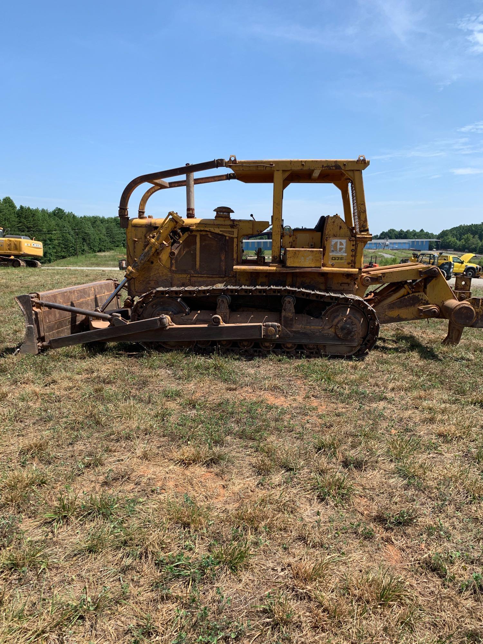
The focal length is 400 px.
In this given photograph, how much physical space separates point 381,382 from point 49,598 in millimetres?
4822

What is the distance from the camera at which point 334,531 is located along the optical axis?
2.90 metres

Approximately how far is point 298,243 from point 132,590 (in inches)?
230

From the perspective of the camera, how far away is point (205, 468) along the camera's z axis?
3668mm

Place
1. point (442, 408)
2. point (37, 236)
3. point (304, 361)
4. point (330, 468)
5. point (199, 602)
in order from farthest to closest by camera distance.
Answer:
point (37, 236)
point (304, 361)
point (442, 408)
point (330, 468)
point (199, 602)

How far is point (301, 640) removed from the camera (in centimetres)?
212

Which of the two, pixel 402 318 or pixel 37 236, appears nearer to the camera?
pixel 402 318

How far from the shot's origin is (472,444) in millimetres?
4148

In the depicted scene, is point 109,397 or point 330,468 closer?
point 330,468

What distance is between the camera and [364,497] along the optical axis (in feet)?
10.8

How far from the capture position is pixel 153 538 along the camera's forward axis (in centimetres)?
274

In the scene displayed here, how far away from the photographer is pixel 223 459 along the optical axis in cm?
377

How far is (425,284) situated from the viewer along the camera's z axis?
24.6 ft

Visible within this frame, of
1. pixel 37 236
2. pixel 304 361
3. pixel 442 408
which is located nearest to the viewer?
pixel 442 408

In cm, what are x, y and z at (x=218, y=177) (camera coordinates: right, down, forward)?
(-46, -294, 805)

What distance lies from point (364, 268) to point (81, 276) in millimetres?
17360

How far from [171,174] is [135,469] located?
17.7ft

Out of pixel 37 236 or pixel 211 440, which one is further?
pixel 37 236

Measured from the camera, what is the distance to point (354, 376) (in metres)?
5.94

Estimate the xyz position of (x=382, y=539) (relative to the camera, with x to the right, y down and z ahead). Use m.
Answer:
(1.02, 1.58, 2.87)

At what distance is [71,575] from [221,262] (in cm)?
558

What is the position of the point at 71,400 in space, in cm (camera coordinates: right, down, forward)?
(-214, 99, 499)

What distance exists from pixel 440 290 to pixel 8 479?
7.25 meters
